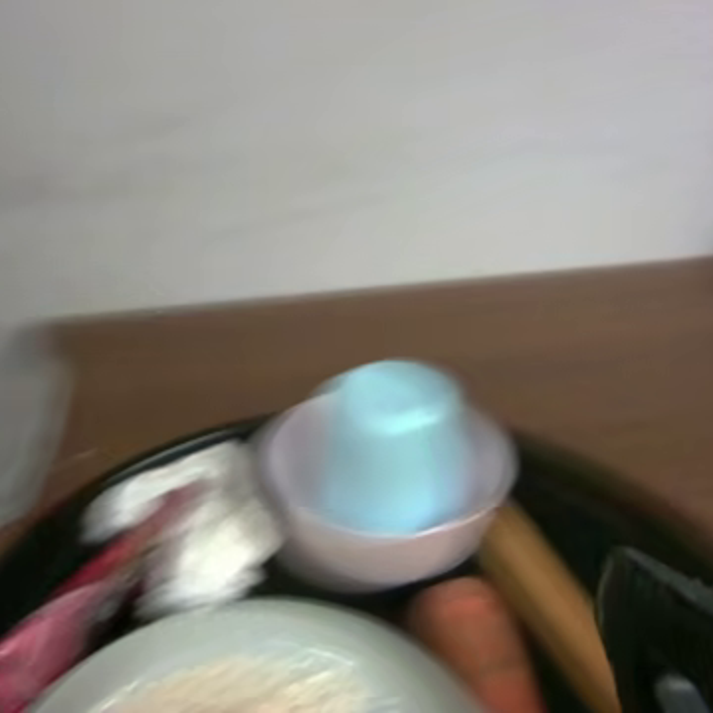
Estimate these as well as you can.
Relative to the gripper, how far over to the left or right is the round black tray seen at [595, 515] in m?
I'd say 0.162 m right.
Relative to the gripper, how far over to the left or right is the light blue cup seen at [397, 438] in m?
I'd say 0.046 m right.
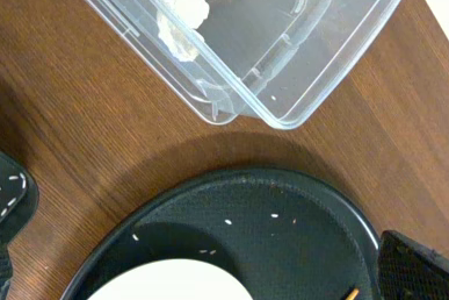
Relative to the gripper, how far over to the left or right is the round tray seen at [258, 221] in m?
I'd say 0.058 m right.
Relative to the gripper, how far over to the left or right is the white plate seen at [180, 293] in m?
I'd say 0.014 m left.
